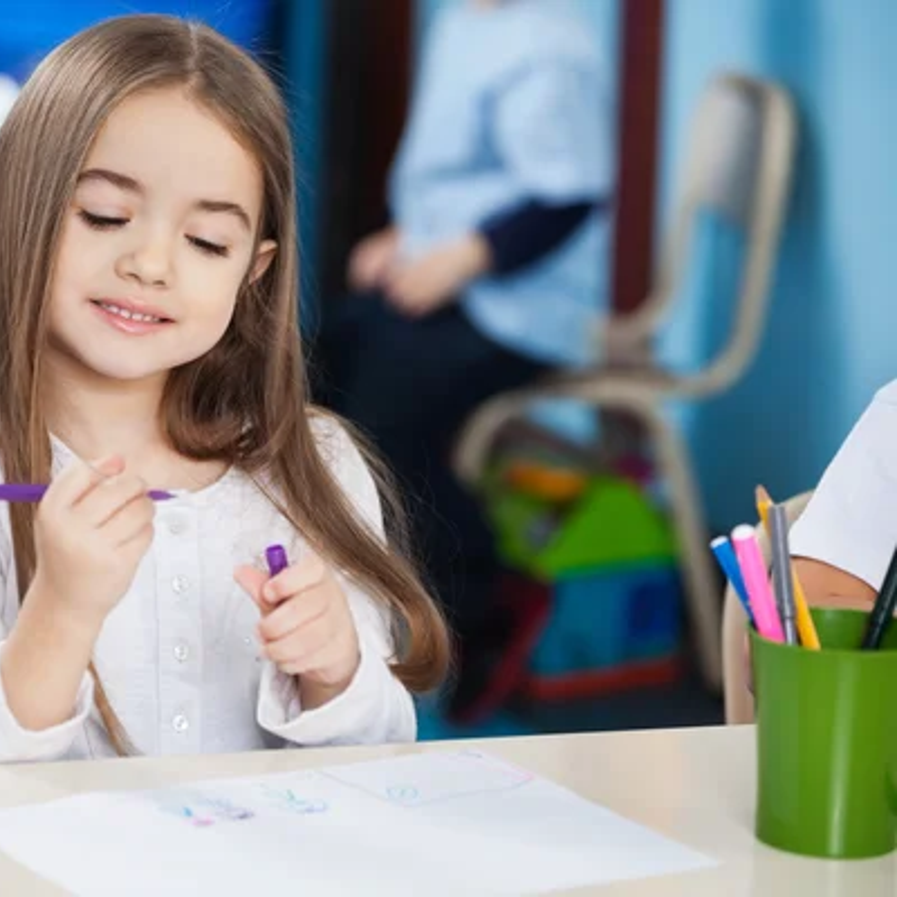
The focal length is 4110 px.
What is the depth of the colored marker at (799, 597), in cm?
182.7
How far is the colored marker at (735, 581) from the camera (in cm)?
184.9
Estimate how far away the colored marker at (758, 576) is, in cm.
181.8
